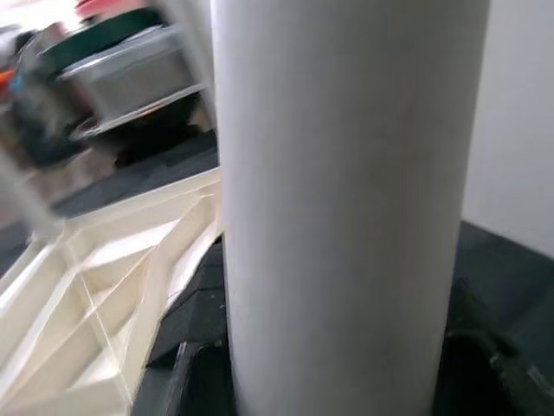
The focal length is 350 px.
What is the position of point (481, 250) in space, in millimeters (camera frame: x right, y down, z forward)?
(163, 36, 279)

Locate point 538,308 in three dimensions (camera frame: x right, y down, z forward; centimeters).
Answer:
(16.8, 6.7, 22.5)

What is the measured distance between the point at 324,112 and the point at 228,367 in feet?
0.146

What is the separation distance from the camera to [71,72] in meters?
0.789

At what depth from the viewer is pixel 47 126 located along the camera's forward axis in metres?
0.933

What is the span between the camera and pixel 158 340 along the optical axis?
0.197 feet

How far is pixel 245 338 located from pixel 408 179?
0.035 metres

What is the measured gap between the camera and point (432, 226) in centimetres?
5.5

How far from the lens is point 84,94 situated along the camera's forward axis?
81.2cm

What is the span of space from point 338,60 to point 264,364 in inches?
1.82

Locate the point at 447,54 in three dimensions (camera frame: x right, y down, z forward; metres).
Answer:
(0.023, -0.020, 0.047)

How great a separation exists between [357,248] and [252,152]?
2.1 cm

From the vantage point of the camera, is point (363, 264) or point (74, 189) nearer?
point (363, 264)

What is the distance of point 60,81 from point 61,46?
81 millimetres

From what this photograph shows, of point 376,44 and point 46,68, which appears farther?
point 46,68

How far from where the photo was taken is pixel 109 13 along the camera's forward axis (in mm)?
870

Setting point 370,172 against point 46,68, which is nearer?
point 370,172

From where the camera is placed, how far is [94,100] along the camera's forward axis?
32.51 inches

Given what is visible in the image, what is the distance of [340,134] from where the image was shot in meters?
0.048

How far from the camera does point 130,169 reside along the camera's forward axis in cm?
71.6
